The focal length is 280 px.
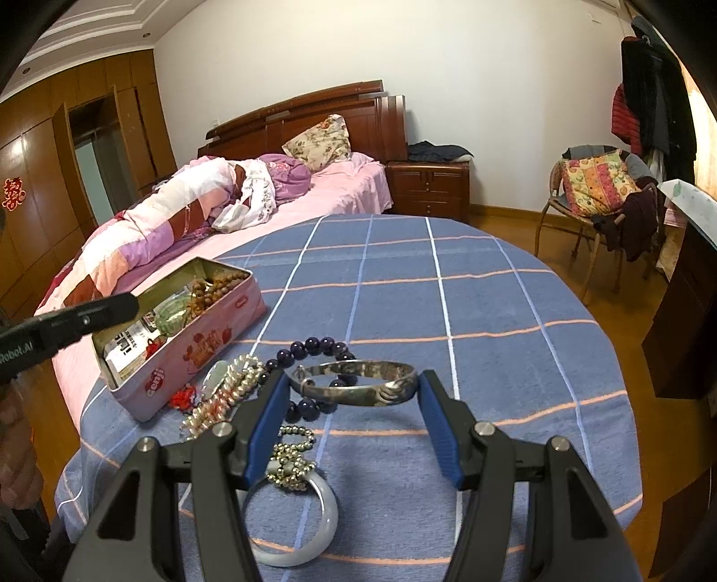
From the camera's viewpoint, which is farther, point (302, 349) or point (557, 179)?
point (557, 179)

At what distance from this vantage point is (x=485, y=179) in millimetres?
1676

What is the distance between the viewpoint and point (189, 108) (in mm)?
1964

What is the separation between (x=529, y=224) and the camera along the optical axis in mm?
1660

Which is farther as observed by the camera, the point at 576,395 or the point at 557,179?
the point at 557,179

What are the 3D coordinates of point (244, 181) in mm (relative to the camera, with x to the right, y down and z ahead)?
(-474, -559, 1084)

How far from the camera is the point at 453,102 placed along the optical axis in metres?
1.40

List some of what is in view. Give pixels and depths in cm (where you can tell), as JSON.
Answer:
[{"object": "tin", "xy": [197, 358], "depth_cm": 23.6}, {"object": "silver bangle", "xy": [354, 388]}]

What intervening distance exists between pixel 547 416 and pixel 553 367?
0.155ft

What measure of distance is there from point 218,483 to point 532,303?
28.2 cm

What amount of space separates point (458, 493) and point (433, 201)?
1.70 metres

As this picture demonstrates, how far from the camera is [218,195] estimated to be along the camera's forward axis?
98.4cm

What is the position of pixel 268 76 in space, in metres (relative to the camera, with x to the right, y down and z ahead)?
(-0.680, -1.915, 1.618)

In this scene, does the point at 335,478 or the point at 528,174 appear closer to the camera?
the point at 335,478

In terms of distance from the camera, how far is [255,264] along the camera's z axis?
390 mm

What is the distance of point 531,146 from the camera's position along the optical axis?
1.37m

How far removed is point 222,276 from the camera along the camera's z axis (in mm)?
336

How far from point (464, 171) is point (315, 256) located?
4.695ft
